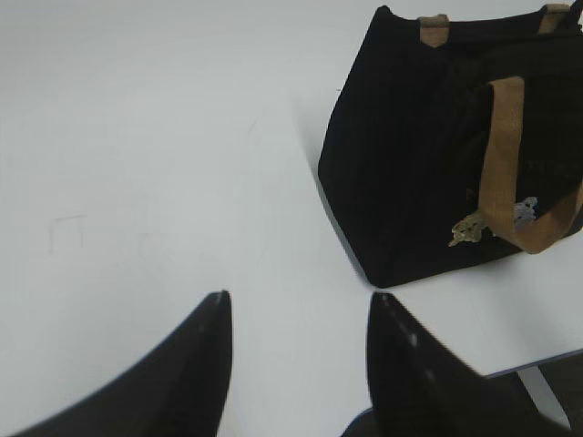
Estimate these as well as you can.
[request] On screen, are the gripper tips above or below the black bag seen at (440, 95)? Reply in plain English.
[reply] The gripper tips appear below the black bag seen at (440, 95) in the photo.
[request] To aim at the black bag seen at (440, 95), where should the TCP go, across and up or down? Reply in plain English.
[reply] 3.6 in right and 1.5 in up should do it.
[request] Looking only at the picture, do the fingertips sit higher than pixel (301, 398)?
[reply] Yes.
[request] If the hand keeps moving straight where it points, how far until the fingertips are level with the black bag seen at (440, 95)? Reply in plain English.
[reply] Something like 7.7 in.
